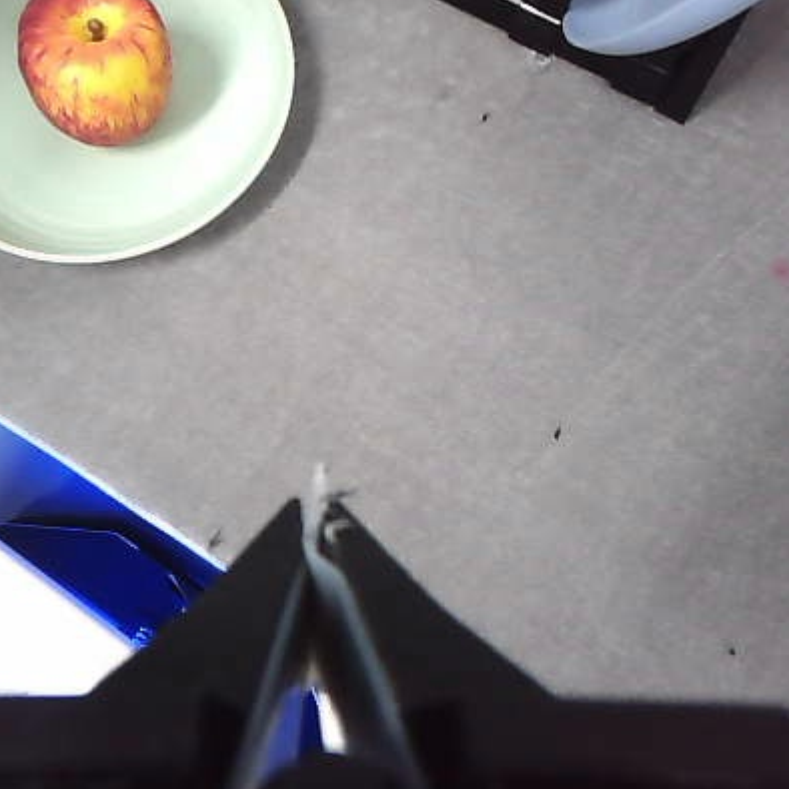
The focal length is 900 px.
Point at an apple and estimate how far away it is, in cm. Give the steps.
Location: (93, 49)
Edge pixels: (19, 59), (171, 59)
Span in pixels = 171 - 19 = 152 px
Physical span ≈ 6.8 cm
Depth = focal length * physical span / span in pixels = 900 * 6.8 / 152 = 40.3 cm
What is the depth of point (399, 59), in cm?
47.2
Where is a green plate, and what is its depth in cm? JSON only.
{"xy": [41, 195], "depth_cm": 45.6}
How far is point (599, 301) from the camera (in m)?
0.427
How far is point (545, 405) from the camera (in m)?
0.415
